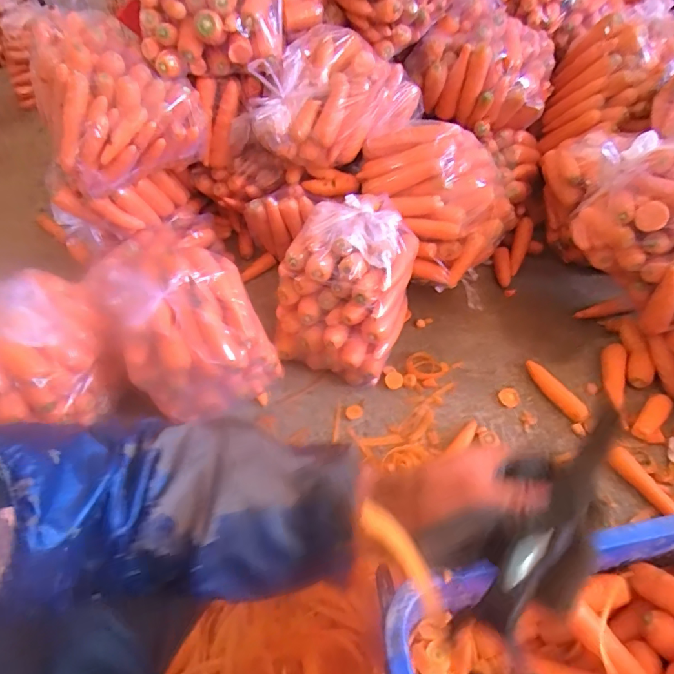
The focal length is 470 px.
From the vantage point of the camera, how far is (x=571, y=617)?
51.8 cm

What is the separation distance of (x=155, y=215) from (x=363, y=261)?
61.0 cm

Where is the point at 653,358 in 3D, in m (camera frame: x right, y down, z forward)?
(0.622, 0.042, 0.912)

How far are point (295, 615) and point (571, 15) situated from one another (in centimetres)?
134.8

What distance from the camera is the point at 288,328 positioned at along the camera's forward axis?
3.157ft

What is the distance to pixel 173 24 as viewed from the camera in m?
0.905

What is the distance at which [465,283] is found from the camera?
1042 millimetres

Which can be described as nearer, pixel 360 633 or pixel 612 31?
pixel 360 633

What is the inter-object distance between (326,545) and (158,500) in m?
0.114

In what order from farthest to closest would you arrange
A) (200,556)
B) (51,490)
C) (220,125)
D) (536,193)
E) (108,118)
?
1. (536,193)
2. (220,125)
3. (108,118)
4. (200,556)
5. (51,490)

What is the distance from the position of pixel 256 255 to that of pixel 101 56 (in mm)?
551

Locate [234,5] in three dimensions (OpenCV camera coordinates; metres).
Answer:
(-0.191, -0.618, 0.854)

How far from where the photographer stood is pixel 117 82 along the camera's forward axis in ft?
3.004

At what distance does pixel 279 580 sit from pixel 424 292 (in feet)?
2.818

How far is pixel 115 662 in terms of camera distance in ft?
1.176

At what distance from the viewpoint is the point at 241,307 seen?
2.545 ft

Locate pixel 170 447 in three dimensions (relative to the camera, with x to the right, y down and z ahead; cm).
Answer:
(-11.7, 7.7, 33.1)

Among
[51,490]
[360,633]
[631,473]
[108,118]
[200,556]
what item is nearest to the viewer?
[51,490]

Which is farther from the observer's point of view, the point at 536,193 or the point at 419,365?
the point at 536,193

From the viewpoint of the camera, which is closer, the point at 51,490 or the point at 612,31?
the point at 51,490

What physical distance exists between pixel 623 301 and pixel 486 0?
0.733 metres

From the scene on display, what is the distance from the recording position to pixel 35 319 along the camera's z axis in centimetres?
78.2

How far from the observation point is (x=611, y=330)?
3.340ft
